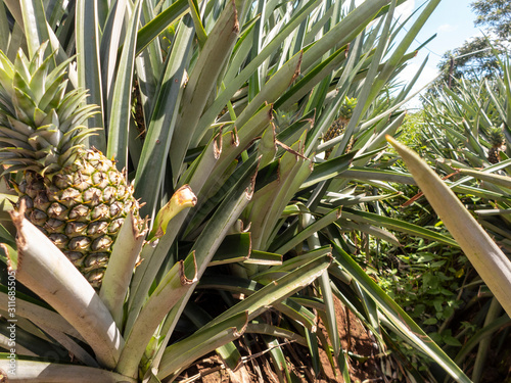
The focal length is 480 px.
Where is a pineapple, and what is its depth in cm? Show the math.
Location: (495, 145)
Edges: (493, 162), (497, 128)
Apparent span = sqrt((497 - 493)**2 + (162 - 128)**2) = 34 px
Actual span ~ 25.0 cm
Distance from the camera = focal length * actual span / apparent span = 480 * 25.0 / 34 = 352.9 cm
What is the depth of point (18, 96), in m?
1.569
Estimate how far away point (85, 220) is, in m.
1.659
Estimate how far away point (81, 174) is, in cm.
167.2
